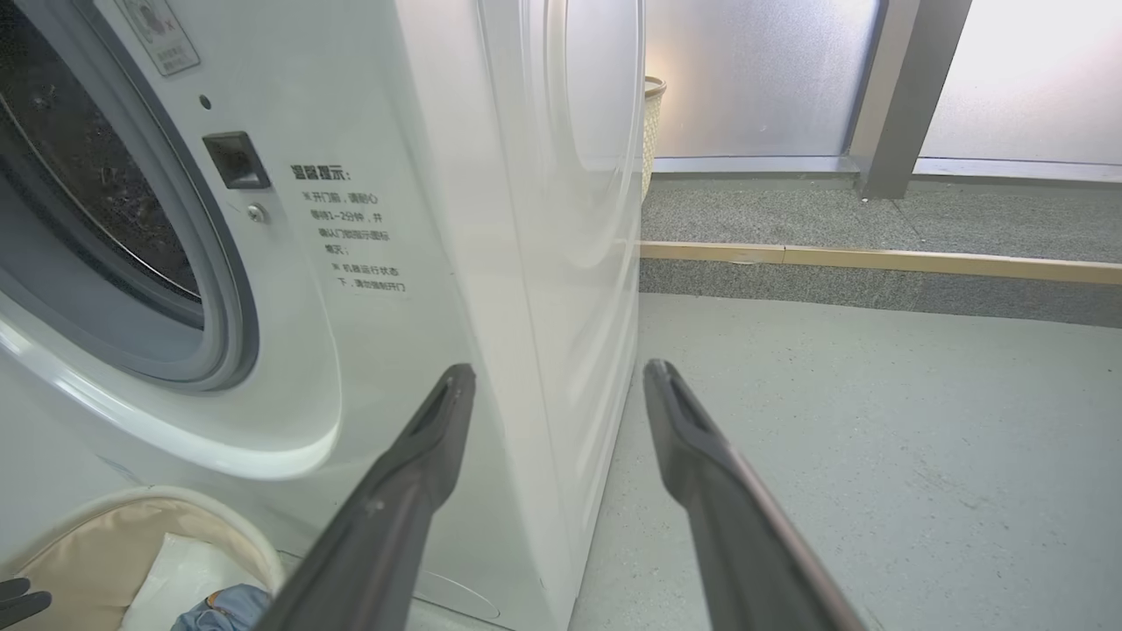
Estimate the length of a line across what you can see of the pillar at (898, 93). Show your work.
Physical span ~ 14.2 cm
Opposite edges: (866, 82), (936, 106)
Span in pixels = sqrt((936 - 866)**2 + (106 - 82)**2) = 74 px
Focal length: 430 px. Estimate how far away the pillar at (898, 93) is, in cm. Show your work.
Depth = focal length * physical span / span in pixels = 430 * 14.2 / 74 = 82.5 cm
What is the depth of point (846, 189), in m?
0.952
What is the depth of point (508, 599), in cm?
35.4
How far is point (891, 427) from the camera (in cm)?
61.4
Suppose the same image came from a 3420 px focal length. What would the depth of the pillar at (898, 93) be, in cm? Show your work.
Depth = focal length * physical span / span in pixels = 3420 * 14.2 / 74 = 656.3 cm
